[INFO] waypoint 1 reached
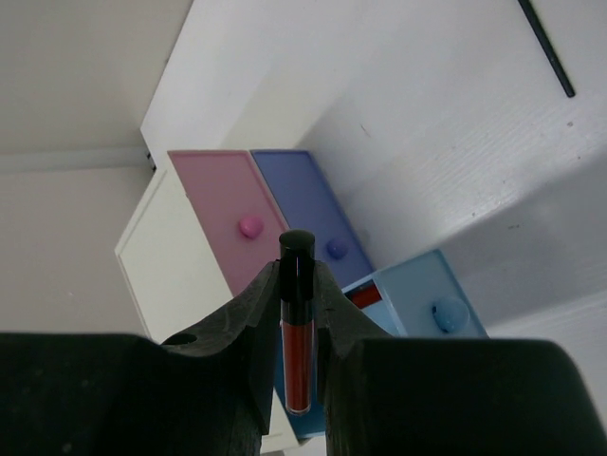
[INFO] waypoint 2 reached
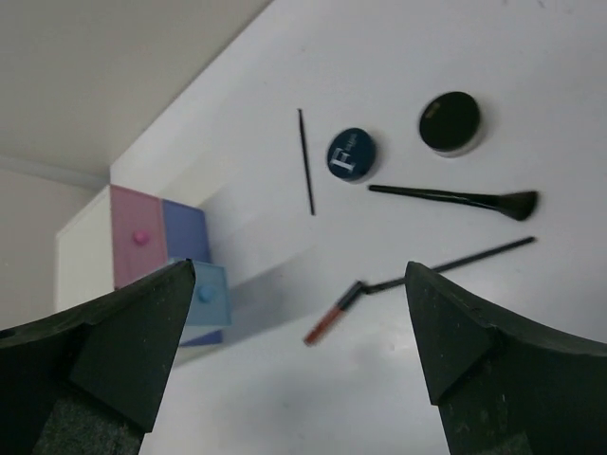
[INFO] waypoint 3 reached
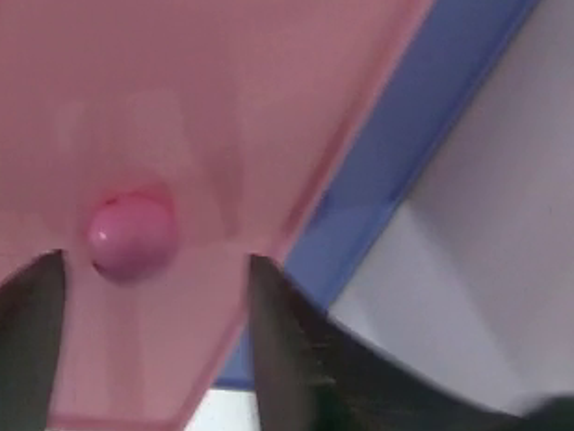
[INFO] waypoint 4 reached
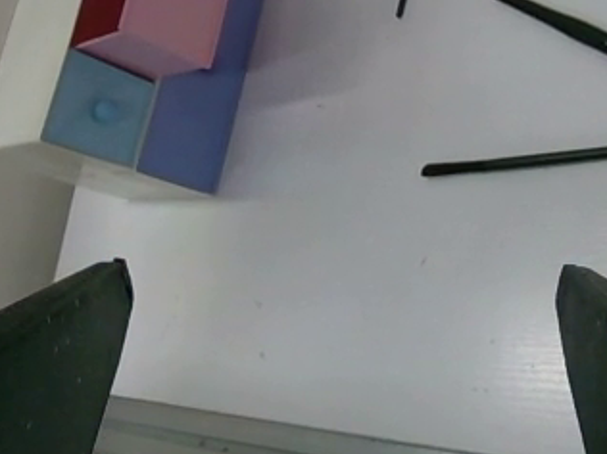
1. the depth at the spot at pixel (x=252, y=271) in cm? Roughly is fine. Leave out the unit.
60
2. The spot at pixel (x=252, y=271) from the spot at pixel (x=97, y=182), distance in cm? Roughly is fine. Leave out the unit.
21
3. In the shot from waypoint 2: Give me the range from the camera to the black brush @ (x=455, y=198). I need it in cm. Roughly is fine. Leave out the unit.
38
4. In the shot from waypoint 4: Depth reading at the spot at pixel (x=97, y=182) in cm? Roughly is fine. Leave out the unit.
72
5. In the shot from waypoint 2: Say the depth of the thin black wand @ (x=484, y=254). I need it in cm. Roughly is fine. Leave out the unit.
35
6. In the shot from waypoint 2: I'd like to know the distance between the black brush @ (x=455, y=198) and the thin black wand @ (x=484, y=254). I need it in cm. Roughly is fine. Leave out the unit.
6
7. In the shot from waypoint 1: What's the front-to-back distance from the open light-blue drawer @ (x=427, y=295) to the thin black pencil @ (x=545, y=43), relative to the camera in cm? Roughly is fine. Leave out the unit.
4
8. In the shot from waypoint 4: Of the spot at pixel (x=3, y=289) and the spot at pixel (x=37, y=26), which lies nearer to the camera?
spot at pixel (x=37, y=26)
